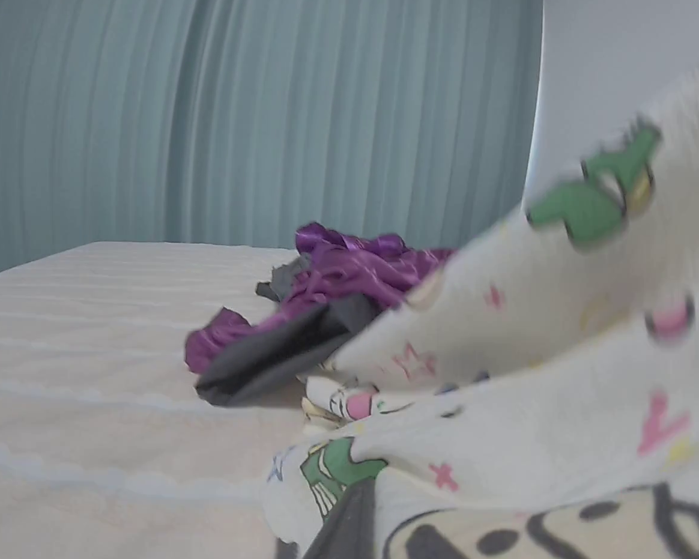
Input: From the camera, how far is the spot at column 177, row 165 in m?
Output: 1.24 m
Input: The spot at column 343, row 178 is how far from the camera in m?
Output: 1.40 m
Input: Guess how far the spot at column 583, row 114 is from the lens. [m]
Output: 1.20 m
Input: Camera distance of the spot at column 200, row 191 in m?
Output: 1.27 m
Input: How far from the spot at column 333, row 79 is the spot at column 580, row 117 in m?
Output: 1.19 m
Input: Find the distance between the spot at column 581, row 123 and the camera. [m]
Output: 1.21 m
